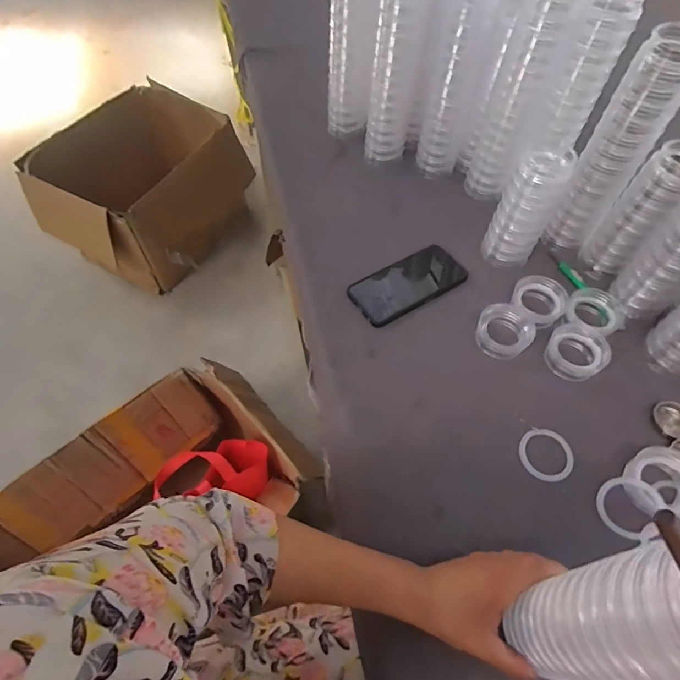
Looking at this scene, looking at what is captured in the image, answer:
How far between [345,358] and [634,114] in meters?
0.438

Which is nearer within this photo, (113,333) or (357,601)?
(357,601)

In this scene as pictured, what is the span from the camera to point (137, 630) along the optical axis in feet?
0.691

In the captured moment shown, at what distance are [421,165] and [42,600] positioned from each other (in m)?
0.752

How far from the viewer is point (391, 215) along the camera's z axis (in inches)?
28.31

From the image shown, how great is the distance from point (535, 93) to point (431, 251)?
25.0 centimetres

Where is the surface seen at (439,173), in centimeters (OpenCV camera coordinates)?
(17.3, -29.1, 75.0)

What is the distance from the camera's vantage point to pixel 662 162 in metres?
0.501

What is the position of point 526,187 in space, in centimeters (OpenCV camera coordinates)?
(23.8, -19.4, 54.7)

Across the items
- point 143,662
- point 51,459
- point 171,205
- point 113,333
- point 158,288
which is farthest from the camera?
point 113,333

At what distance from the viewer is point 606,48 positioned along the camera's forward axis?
0.535 m

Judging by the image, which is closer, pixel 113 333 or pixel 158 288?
pixel 158 288

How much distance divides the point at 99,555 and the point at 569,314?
56.6 cm

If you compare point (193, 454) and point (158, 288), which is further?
point (158, 288)

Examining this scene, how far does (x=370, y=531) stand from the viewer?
44.6cm

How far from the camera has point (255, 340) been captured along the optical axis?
148.2cm

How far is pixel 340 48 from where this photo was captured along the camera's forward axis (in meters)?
0.690

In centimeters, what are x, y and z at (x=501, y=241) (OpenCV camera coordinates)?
(23.3, -14.3, 62.1)

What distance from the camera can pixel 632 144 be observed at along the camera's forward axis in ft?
1.697

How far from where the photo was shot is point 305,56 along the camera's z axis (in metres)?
0.865

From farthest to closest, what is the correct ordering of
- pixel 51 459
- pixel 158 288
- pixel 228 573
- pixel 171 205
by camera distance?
pixel 158 288 > pixel 171 205 > pixel 51 459 > pixel 228 573

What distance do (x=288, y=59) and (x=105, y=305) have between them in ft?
3.787

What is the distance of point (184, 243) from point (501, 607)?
1.326 m
